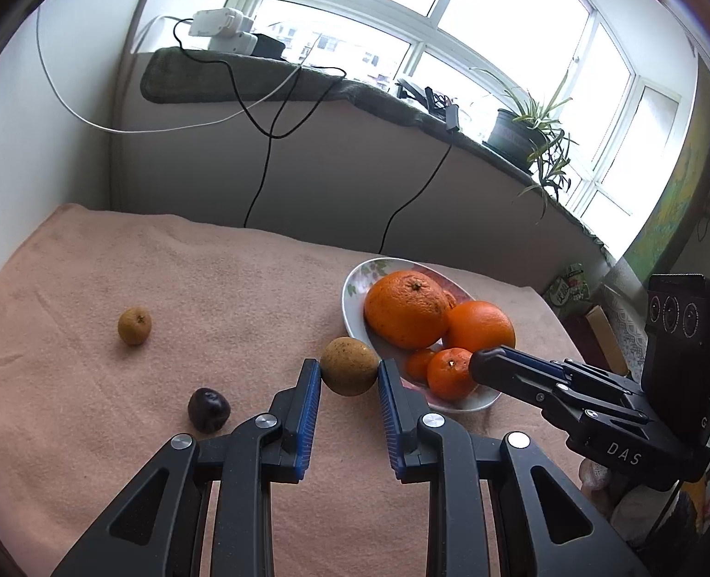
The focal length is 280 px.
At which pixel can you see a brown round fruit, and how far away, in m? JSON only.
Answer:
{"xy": [349, 366], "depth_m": 0.115}

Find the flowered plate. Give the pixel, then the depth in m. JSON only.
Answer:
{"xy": [355, 288], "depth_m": 0.248}

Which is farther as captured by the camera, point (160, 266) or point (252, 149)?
point (252, 149)

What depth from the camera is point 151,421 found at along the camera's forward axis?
12.4 cm

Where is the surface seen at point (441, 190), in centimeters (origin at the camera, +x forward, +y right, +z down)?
(47.3, 15.7, -17.6)

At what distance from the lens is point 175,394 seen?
0.472 feet

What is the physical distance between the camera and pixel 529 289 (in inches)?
20.17

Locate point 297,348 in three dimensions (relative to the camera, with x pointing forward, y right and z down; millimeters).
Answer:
(209, -44, 46)

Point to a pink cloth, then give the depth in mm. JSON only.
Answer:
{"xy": [194, 288], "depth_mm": 211}

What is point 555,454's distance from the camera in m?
0.206

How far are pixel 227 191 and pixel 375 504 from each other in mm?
428

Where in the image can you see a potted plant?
[525, 126]

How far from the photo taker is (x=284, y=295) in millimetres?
246

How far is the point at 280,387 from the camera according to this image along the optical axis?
18.0 centimetres

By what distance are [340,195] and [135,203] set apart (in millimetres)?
353

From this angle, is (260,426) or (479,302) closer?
(260,426)

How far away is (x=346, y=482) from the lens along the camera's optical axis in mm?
144

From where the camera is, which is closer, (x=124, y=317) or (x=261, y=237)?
(x=124, y=317)

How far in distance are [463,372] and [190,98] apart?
1.480 ft

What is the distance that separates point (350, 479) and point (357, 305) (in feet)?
0.459

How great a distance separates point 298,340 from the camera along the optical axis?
0.706 feet
